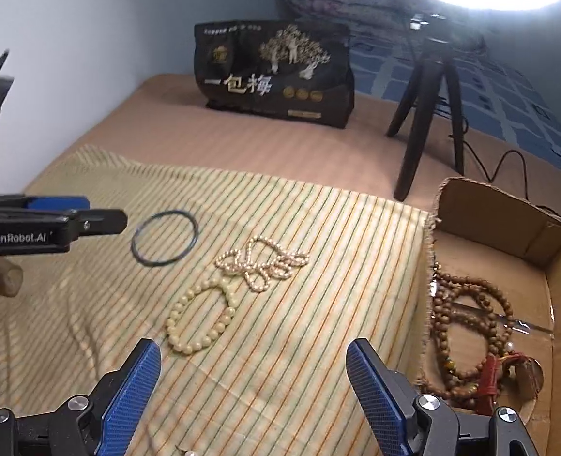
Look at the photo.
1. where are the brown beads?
in the cardboard box
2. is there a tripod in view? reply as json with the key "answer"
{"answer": "yes"}
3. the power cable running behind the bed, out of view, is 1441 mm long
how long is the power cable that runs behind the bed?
it's 1441 mm long.
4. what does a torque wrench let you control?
it lets you control how tightly a bolt or nut is turned.
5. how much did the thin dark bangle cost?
can't tell from the photo
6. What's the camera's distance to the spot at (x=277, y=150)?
Approximately 36.2 cm.
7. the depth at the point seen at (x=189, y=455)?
Approximately 14.4 cm.
